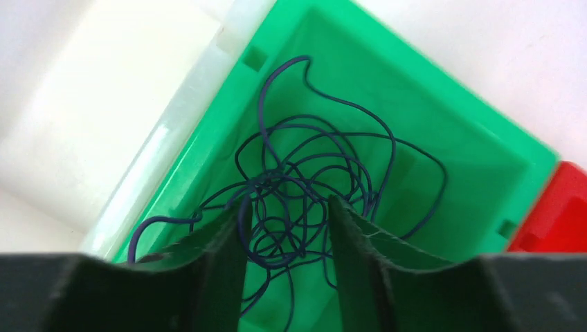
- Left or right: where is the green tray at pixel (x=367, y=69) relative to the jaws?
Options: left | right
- right
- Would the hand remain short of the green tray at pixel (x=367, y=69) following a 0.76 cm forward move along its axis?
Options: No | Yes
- Yes
